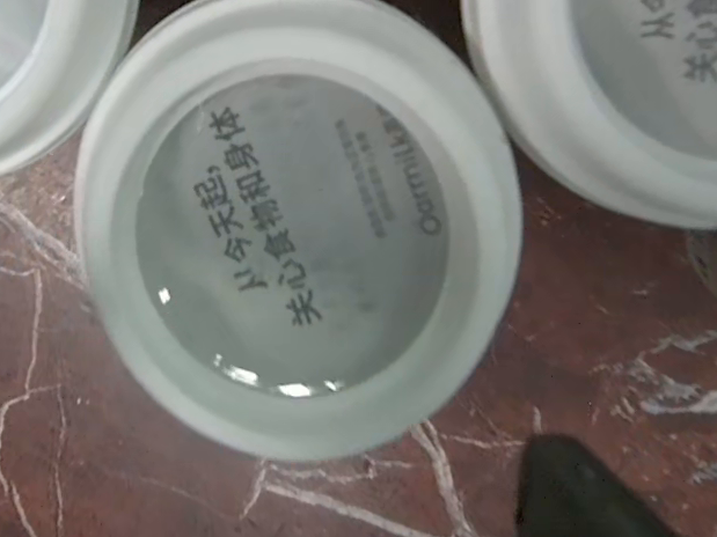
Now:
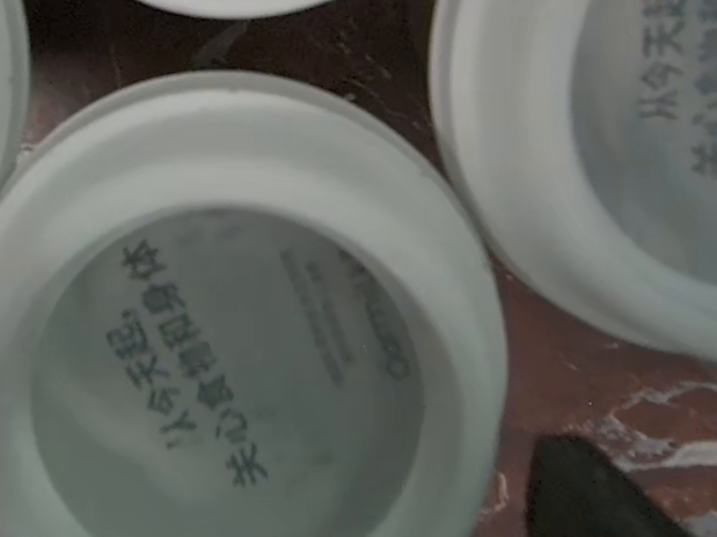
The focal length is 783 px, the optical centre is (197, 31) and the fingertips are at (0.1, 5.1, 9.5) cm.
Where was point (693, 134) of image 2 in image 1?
[686, 49]
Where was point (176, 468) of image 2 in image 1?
[247, 307]
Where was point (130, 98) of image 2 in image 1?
out of view
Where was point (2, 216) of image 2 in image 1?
[116, 86]
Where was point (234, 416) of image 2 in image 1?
[295, 266]
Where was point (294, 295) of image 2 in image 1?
[346, 160]
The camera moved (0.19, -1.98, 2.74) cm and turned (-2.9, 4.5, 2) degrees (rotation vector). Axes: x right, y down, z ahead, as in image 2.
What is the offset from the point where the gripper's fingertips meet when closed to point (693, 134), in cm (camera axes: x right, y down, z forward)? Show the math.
In image 1: (686, 49)
Lens distortion: small
Corrected for the turn = (686, 49) rotated by (2.9, -4.5, -2) degrees = (604, -6)
Shift in y = -6 − 134 = -140 px
Pixels from centre = -6 − 31 = -37 px
Depth = (focal length × move down − pixels from centre × move ahead) ÷ shift = (783 × (-1.98) − (-37) × 2.74) ÷ (-140) = (-1550.34 − (-101.38)) ÷ (-140) = -1448.96 ÷ (-140) = 10.3 cm
Right of the camera = (x − centre x) × depth ÷ focal length = (693 − 197) × 10.3 ÷ 783 = 6.5 cm
Down from the camera = (y − centre y) × depth ÷ focal length = (134 − 31) × 10.3 ÷ 783 = 1.4 cm
Offset = (right, down, depth) − fingertips = (6.5, 1.4, 10.3) − (0.1, 5.1, 9.5) = (6.4, -3.7, 0.8) cm
If I closed now, would that point be between the fingertips? no
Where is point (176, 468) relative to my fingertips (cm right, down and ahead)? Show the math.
In image 1: (247, 307)
Lens distortion: small
Corrected for the turn = (247, 307) rotated by (2.9, -4.5, -2) degrees = (194, 262)
Shift in y = 262 − 468 = -206 px
Pixels from centre = 262 − 31 = 231 px
Depth = (focal length × move down − pixels from centre × move ahead) ÷ shift = (783 × (-1.98) − 231 × 2.74) ÷ (-206) = (-1550.34 − 632.94) ÷ (-206) = -2183.28 ÷ (-206) = 10.6 cm
Right of the camera ≈ -0.3 cm
Down from the camera ≈ 5.5 cm
Offset = (right, down, depth) − fingertips = (-0.3, 5.5, 10.6) − (0.1, 5.1, 9.5) = (-0.4, 0.4, 1.1) cm
If I closed now, would that point be between the fingertips? maybe
